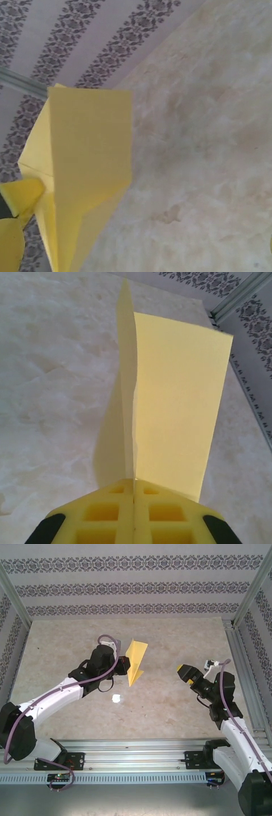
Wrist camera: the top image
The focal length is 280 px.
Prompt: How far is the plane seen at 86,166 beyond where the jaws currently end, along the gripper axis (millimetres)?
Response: 121

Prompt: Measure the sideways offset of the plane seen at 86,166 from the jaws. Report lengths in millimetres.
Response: left: 49

